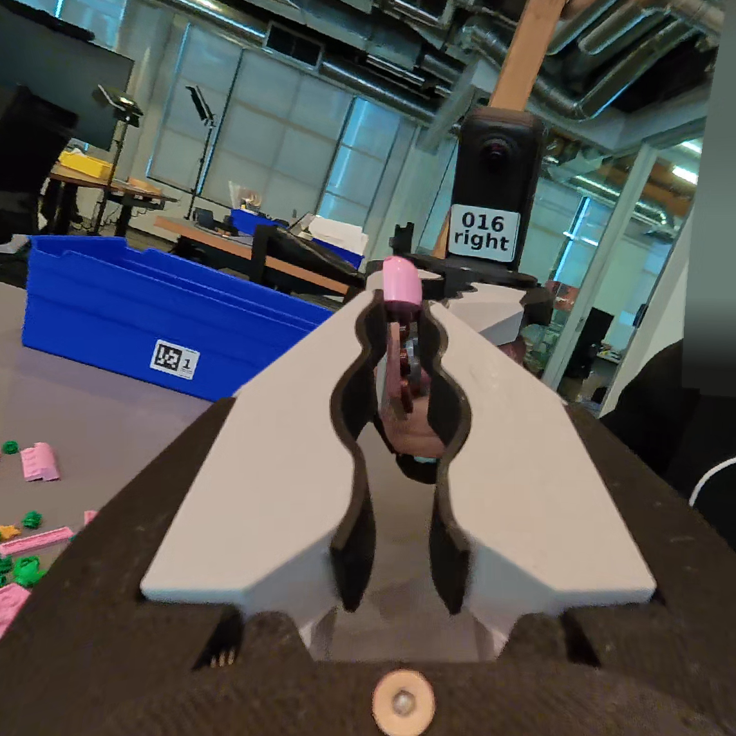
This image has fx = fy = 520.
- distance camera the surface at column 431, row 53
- The photo places the surface at column 431, row 53 at a depth of 479.4 cm.
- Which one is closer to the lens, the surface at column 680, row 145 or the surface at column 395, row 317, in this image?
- Of the surface at column 680, row 145 and the surface at column 395, row 317, the shallower in depth is the surface at column 395, row 317.
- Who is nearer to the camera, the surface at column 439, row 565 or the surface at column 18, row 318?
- The nearer to the camera, of the surface at column 439, row 565 and the surface at column 18, row 318, is the surface at column 439, row 565.
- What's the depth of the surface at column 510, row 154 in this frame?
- The estimated depth of the surface at column 510, row 154 from the camera is 26.2 cm.
